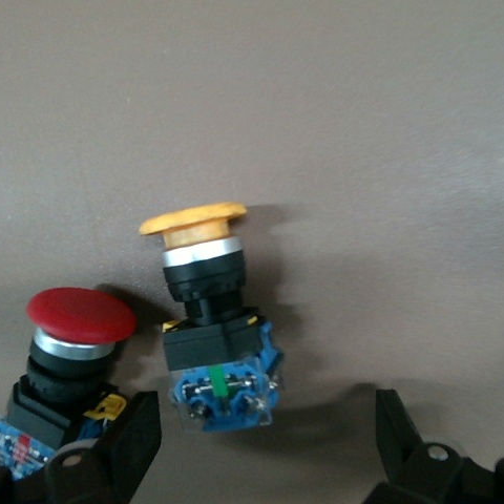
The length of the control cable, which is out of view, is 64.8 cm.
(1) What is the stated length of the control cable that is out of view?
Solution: The stated length of the control cable is 64.8 cm.
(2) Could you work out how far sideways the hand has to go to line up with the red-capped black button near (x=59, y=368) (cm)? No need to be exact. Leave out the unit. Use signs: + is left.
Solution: 8
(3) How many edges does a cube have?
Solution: A cube has twelve edges.
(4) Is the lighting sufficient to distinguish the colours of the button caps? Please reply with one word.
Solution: Yes
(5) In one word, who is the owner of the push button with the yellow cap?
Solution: Unknown
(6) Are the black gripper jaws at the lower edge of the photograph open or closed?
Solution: The gripper jaws are open, with a wide gap between them.
